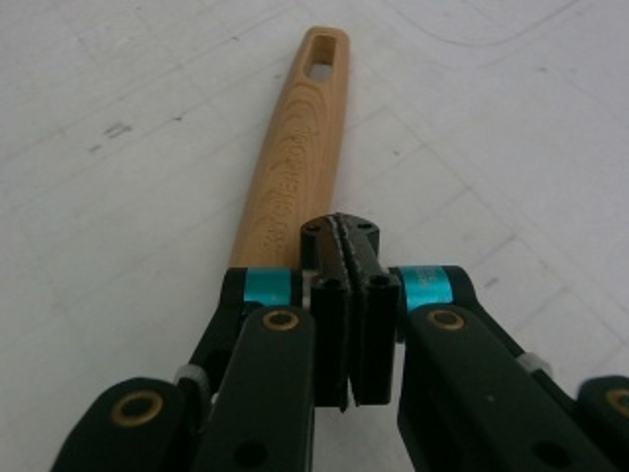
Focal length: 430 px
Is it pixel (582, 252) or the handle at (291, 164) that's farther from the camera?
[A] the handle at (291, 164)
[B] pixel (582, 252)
B

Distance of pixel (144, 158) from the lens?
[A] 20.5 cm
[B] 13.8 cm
B

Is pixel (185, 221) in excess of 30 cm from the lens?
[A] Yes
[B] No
B

